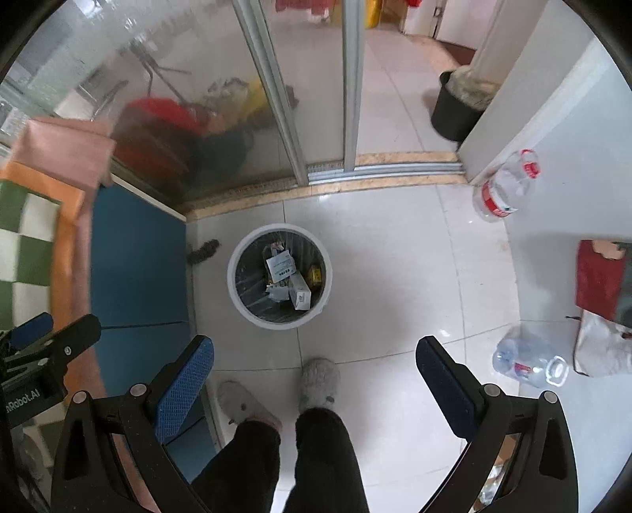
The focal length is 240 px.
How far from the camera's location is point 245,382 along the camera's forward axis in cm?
77.0

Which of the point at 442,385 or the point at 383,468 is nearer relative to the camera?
the point at 442,385

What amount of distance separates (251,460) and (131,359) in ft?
1.20

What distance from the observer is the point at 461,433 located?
2.36 inches

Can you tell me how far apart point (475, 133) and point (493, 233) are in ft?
1.29

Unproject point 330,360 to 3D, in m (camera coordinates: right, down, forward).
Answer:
(0.052, 0.306, 0.761)

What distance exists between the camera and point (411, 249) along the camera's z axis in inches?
30.97

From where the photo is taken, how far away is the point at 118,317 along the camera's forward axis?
40.5 centimetres

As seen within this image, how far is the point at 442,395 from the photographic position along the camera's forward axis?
7.7 centimetres

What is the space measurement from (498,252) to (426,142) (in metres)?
0.53

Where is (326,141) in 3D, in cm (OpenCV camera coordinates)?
(3.7, -38.7, 67.3)

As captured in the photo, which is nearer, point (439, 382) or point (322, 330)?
point (439, 382)

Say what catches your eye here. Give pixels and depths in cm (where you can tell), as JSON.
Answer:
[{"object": "white paper packet", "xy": [280, 265], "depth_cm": 64.7}, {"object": "white box", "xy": [300, 292], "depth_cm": 55.6}, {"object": "clear bottle", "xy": [502, 189]}, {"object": "black pot", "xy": [454, 106], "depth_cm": 64.0}]

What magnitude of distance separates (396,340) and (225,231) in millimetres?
716

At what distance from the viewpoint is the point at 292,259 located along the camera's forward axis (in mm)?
661

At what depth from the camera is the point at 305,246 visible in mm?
606

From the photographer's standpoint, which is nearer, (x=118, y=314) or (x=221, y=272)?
(x=118, y=314)

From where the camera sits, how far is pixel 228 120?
482 millimetres
